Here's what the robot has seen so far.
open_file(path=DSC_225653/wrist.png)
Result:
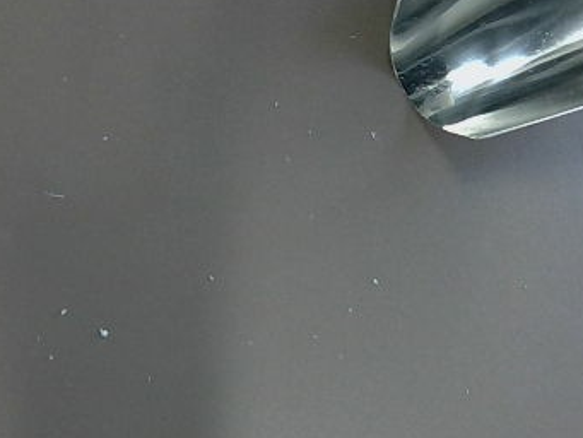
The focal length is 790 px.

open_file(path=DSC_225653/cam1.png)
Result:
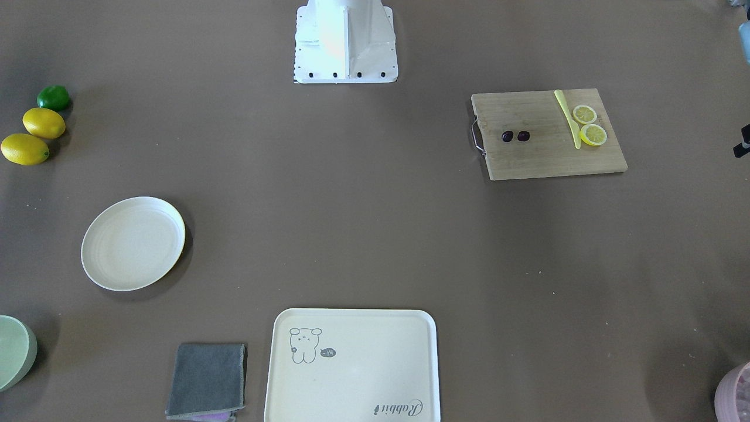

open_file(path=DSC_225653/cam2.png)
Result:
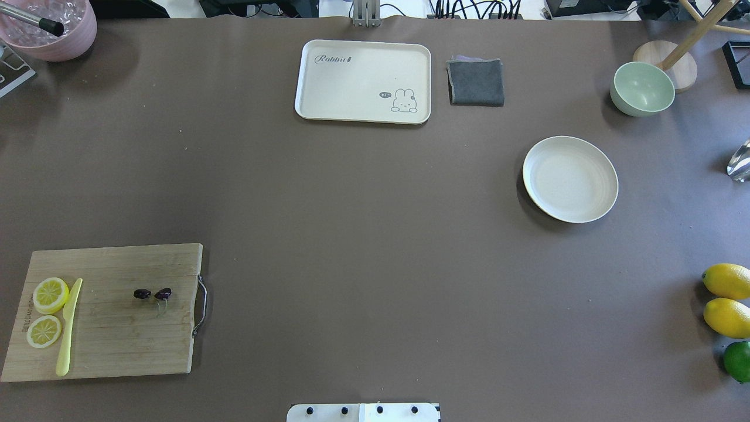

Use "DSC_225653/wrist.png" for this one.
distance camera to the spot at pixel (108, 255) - 13 inches
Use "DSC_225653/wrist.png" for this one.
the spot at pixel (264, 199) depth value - 13 inches
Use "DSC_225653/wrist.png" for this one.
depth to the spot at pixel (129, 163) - 13 inches
